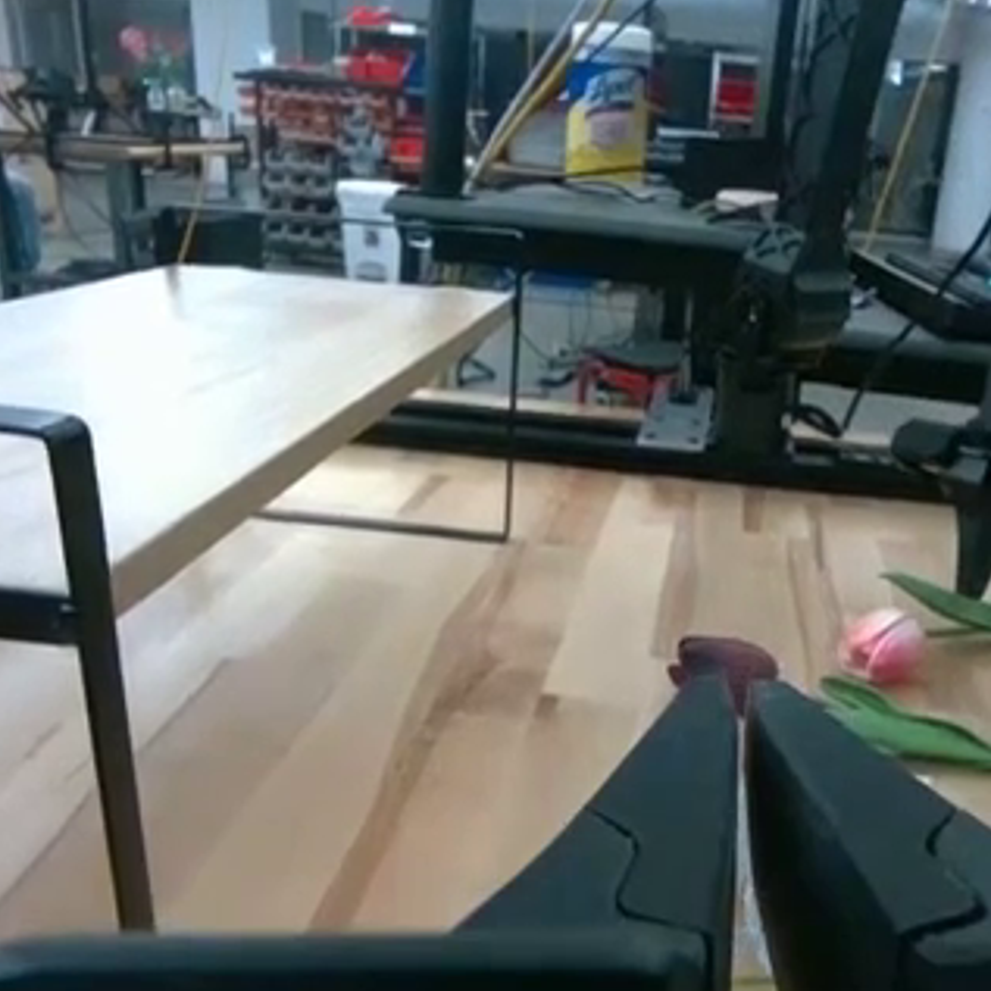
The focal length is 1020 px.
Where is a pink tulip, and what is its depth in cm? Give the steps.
Pixel: (886, 636)
Endpoints: (842, 647), (923, 647)
Size in pixels = 923 - 842 = 81 px
Physical size ≈ 3.8 cm
Depth = focal length × physical size / size in pixels = 1020 × 3.8 / 81 = 47.9 cm
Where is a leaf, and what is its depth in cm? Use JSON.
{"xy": [976, 614], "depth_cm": 54.5}
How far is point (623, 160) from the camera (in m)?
1.283
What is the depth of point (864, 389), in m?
0.816
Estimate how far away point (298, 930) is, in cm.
31.8
